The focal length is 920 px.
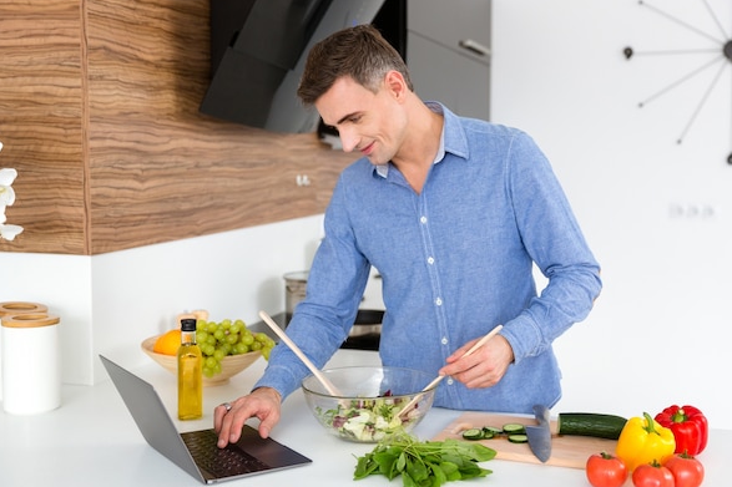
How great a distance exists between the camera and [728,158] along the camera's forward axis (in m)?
3.76

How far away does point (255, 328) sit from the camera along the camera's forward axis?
2.60 metres

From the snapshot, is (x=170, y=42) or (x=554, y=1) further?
(x=554, y=1)

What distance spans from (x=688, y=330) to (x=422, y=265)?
2.40 metres

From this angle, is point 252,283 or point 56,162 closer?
point 56,162

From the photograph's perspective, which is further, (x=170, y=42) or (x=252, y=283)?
(x=252, y=283)

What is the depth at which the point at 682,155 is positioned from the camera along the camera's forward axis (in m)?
3.84

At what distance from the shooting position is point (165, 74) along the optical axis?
218 cm

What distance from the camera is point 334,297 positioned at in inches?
72.2

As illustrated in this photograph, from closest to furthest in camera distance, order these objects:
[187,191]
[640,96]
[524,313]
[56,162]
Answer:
[524,313] < [56,162] < [187,191] < [640,96]

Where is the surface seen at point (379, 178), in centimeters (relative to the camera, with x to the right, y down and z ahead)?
(3, -13, 186)

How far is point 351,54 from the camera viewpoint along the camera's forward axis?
1.65 m

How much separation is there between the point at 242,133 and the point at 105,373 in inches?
33.3

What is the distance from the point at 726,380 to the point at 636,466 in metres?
2.70

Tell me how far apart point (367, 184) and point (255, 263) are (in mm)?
910

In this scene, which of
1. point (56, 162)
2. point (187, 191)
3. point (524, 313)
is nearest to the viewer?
point (524, 313)

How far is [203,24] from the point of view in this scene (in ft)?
7.59

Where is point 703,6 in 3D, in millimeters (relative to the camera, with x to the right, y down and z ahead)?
(1391, -975, 3780)

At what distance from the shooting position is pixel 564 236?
168 cm

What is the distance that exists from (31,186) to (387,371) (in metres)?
0.87

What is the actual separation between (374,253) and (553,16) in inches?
99.5

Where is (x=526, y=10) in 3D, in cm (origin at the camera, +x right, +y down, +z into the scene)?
(72, -104, 409)

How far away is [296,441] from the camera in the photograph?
1.56m
